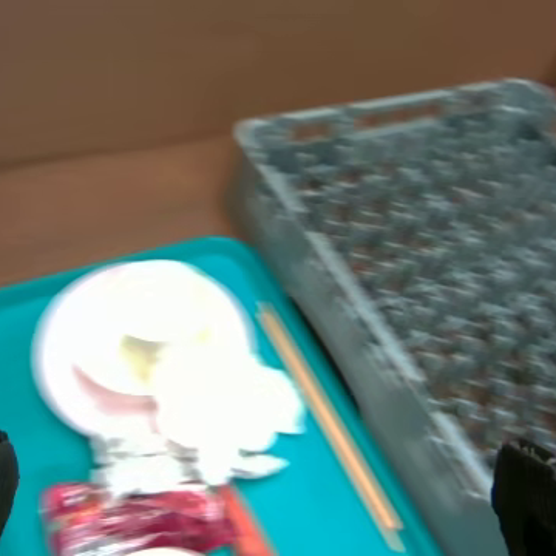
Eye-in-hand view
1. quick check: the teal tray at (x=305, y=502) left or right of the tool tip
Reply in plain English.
Should be right.
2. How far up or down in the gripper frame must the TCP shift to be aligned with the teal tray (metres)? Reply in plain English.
Move 0.276 meters down.
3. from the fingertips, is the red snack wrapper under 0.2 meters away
No
